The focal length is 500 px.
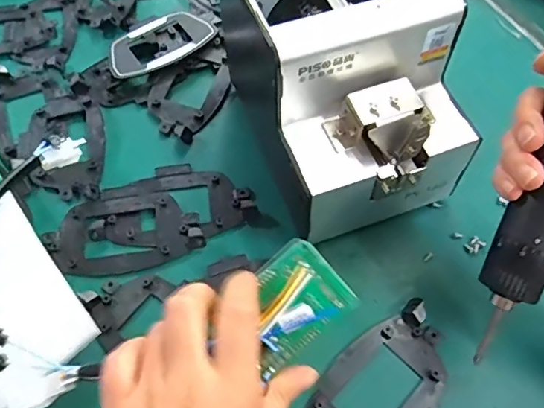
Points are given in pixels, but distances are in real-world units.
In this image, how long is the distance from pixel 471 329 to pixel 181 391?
216 millimetres

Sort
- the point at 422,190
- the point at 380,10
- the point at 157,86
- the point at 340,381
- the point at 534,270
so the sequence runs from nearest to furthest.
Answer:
the point at 534,270, the point at 380,10, the point at 340,381, the point at 422,190, the point at 157,86

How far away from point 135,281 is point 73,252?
5.5 centimetres

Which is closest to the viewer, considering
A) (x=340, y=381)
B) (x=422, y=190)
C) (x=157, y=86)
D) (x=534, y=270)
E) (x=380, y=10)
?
(x=534, y=270)

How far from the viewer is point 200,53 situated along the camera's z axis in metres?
0.48

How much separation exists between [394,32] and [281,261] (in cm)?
15.5

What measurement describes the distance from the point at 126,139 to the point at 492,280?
307 mm

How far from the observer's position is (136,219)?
39.4 cm

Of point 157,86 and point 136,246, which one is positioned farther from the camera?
point 157,86

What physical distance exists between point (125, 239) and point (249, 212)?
0.317 ft

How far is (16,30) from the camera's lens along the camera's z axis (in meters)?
0.50

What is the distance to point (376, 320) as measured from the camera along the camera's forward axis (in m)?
0.35

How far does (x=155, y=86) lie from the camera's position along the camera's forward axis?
460 mm

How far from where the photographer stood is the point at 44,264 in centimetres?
35.6

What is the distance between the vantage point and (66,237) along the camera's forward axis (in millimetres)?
387

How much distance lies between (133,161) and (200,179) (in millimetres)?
59

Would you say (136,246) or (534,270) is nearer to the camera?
(534,270)

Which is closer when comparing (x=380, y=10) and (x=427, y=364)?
(x=380, y=10)

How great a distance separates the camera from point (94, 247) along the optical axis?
15.07 inches

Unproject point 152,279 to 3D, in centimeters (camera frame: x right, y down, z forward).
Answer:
(-8.7, 5.5, 37.0)

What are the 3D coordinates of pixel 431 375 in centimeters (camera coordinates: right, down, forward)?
(10.5, 11.4, 33.1)

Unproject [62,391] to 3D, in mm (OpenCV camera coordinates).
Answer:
(-113, 101, 273)

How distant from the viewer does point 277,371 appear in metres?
0.28
